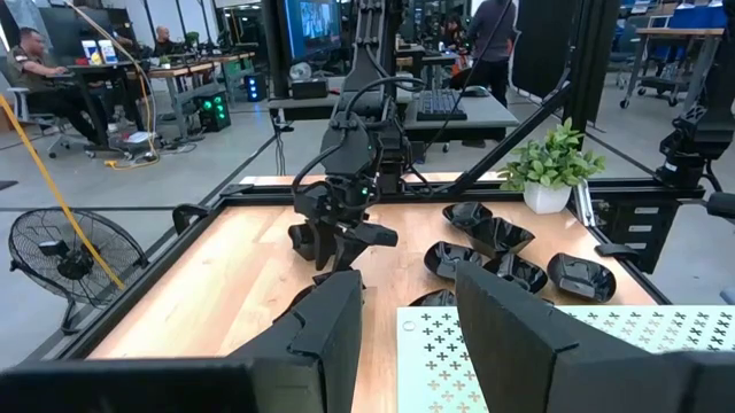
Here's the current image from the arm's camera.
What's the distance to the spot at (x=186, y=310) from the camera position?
Roughly 52.2cm from the viewpoint.
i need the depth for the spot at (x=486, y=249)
Depth: 60.0cm.
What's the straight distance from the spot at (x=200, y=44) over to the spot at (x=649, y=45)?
Around 634.6cm.
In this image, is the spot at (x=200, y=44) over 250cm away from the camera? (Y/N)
Y
